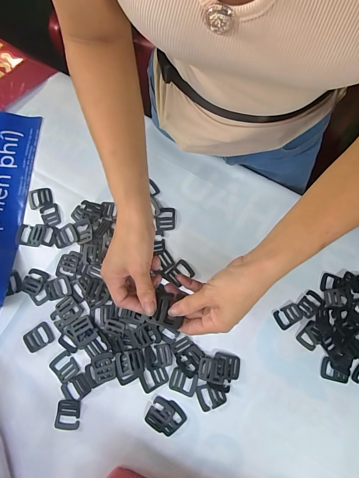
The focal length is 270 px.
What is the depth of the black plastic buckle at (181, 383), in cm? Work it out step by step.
Edges: (170, 376), (196, 387)
Real size ≈ 4.5 cm
Size in pixels = sqrt((196 - 170)^2 + (387 - 376)^2) = 28 px
Distance = focal length * real size / size in pixels = 270 * 4.5 / 28 = 43.4 cm
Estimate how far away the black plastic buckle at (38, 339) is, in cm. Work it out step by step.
Edges: (26, 346), (51, 329)
Real size ≈ 5.2 cm
Size in pixels = sqrt((51 - 26)^2 + (346 - 329)^2) = 30 px
Distance = focal length * real size / size in pixels = 270 * 5.2 / 30 = 46.8 cm
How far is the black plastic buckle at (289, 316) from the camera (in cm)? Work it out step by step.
Edges: (276, 323), (299, 307)
Real size ≈ 4.6 cm
Size in pixels = sqrt((299 - 276)^2 + (323 - 307)^2) = 28 px
Distance = focal length * real size / size in pixels = 270 * 4.6 / 28 = 44.4 cm
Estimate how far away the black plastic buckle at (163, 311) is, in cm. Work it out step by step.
Edges: (180, 291), (170, 329)
Real size ≈ 4.6 cm
Size in pixels = sqrt((180 - 170)^2 + (329 - 291)^2) = 39 px
Distance = focal length * real size / size in pixels = 270 * 4.6 / 39 = 31.8 cm
